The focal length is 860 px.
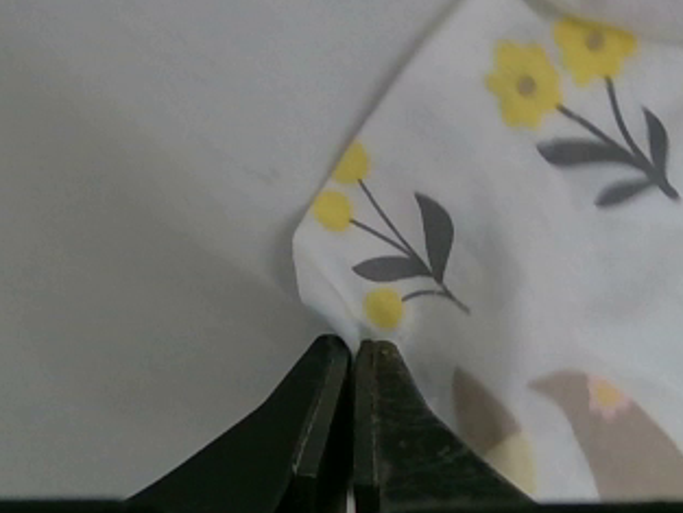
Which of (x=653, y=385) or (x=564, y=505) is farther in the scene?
(x=653, y=385)

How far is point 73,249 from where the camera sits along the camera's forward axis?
0.487 ft

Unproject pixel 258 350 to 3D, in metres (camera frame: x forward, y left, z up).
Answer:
(0.150, 0.014, -0.016)

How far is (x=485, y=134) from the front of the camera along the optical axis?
0.472 feet

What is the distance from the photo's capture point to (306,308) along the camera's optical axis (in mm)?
148

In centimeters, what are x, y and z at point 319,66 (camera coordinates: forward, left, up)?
(14.4, 0.4, 3.2)

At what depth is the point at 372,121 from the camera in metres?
0.14

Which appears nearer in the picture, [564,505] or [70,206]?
[564,505]

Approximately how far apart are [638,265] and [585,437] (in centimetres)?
3.2

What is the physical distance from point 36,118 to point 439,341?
78 millimetres

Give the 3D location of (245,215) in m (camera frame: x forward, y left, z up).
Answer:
(0.147, 0.016, 0.007)

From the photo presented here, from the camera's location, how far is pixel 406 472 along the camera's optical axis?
8.5 centimetres

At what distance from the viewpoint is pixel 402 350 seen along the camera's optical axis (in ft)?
0.48

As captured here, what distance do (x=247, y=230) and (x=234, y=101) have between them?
22 mm

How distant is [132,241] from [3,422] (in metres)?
0.04

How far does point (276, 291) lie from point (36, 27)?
59mm

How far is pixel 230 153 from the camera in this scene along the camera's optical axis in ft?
0.48

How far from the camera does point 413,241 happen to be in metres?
0.15

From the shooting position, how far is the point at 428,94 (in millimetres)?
144

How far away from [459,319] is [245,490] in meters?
0.07
